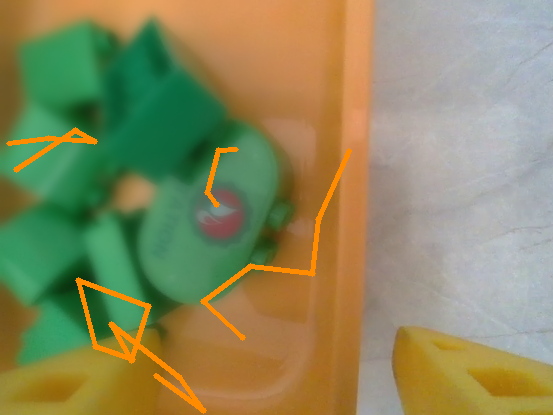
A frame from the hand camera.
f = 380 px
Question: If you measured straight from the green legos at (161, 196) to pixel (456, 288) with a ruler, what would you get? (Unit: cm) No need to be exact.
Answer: 11 centimeters

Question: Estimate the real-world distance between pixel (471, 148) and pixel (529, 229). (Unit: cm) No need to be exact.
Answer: 3 centimeters

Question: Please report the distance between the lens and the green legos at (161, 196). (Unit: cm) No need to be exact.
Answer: 12 centimeters

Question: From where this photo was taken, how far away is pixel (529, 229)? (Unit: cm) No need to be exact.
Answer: 13 centimeters

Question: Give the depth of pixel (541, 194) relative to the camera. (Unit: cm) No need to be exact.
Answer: 13 centimeters

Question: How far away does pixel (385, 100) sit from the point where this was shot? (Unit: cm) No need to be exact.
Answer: 14 centimeters

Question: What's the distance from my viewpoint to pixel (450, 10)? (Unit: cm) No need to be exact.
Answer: 13 centimeters

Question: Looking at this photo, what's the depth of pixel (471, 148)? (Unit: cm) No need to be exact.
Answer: 13 centimeters

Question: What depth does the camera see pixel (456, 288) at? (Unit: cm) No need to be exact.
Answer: 14 centimeters

